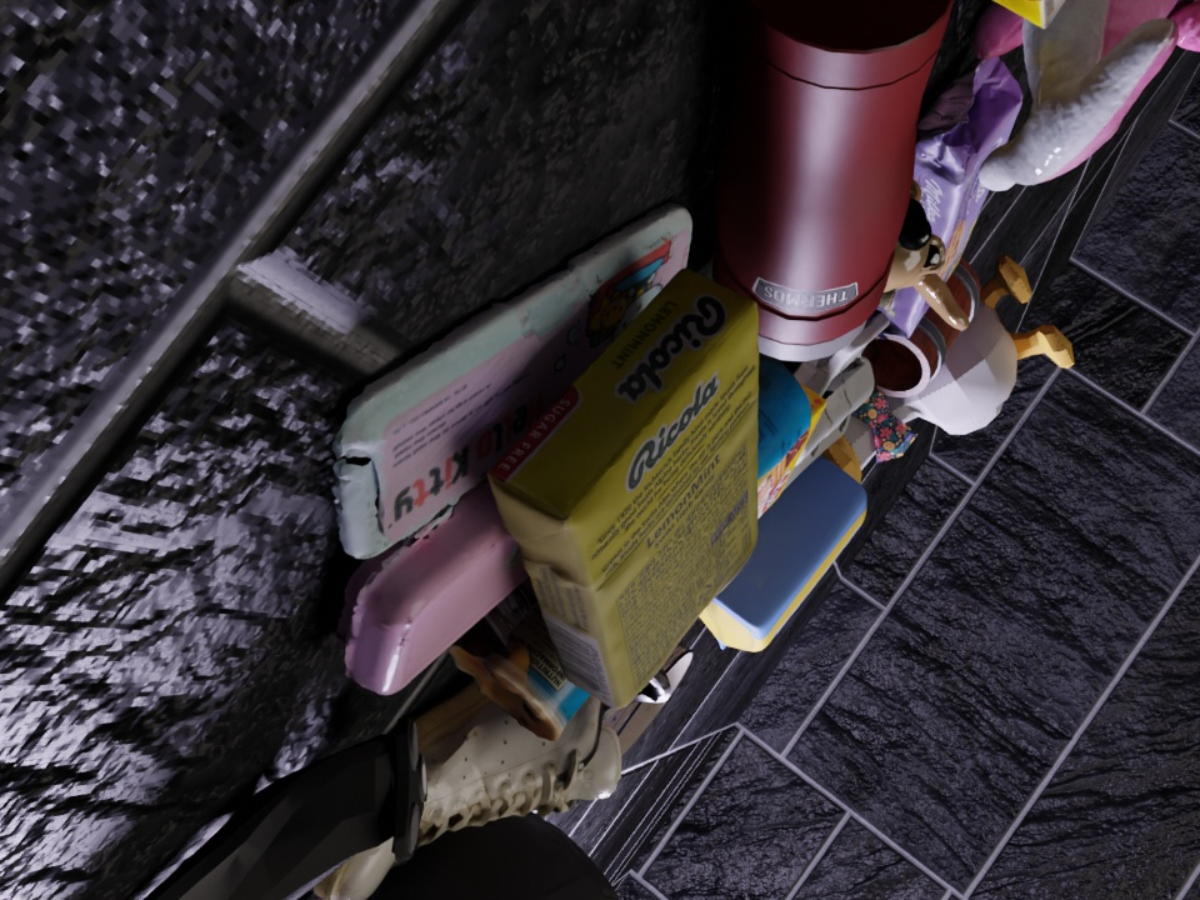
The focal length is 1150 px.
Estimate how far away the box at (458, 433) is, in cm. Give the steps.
Edges: (635, 222), (386, 694)
Real size ~ 21.8 cm
Apparent size = sqrt((635 - 386)**2 + (694 - 222)**2) = 534 px
Depth = focal length * real size / apparent size = 1150 * 21.8 / 534 = 46.9 cm
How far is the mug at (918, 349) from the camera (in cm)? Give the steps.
Edges: (970, 268), (876, 391)
Real size ~ 12.9 cm
Apparent size = sqrt((970 - 876)**2 + (391 - 268)**2) = 155 px
Depth = focal length * real size / apparent size = 1150 * 12.9 / 155 = 95.7 cm
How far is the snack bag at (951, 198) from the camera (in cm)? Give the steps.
Edges: (994, 57), (891, 324)
Real size ~ 20.2 cm
Apparent size = sqrt((994 - 891)**2 + (324 - 57)**2) = 286 px
Depth = focal length * real size / apparent size = 1150 * 20.2 / 286 = 81.2 cm
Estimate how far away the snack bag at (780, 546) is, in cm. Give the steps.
Edges: (849, 474), (717, 640)
Real size ~ 18.8 cm
Apparent size = sqrt((849 - 717)**2 + (640 - 474)**2) = 212 px
Depth = focal length * real size / apparent size = 1150 * 18.8 / 212 = 102.0 cm
